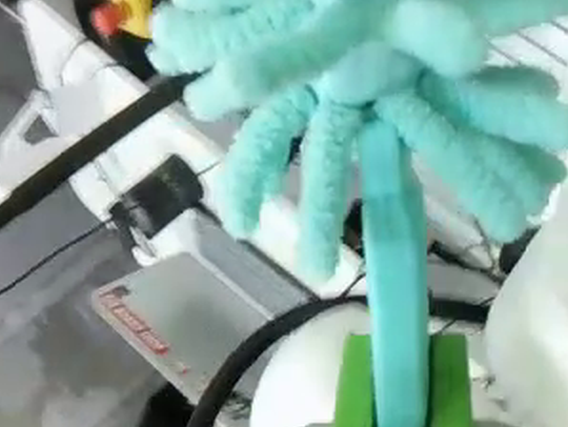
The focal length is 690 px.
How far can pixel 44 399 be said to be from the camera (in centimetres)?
279.9

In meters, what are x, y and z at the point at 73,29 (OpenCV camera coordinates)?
(-0.334, -0.280, 1.019)

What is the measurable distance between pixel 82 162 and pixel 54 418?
2.477 m

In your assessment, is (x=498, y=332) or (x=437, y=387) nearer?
(x=437, y=387)

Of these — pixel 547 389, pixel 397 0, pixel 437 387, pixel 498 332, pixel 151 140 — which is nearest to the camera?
pixel 397 0

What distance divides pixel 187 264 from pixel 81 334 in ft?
6.565

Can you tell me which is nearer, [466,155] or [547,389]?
[466,155]

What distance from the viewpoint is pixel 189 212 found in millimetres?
1058

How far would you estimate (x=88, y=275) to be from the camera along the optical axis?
10.269ft

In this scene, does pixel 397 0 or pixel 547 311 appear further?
pixel 547 311

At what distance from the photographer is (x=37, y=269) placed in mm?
3089

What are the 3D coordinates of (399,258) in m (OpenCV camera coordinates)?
(0.019, 0.007, 0.112)

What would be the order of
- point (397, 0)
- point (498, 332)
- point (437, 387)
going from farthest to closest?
point (498, 332) > point (437, 387) > point (397, 0)

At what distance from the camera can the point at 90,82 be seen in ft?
3.346

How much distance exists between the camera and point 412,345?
0.383 ft

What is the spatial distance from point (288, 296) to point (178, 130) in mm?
282

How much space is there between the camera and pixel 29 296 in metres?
3.027

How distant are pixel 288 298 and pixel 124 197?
0.274 m

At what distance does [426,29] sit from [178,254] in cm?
112.8

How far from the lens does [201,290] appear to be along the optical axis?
1.143 meters

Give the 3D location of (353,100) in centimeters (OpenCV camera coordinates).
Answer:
(1.0, -1.7, 10.0)

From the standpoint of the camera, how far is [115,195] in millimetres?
1313

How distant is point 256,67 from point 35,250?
3307 mm
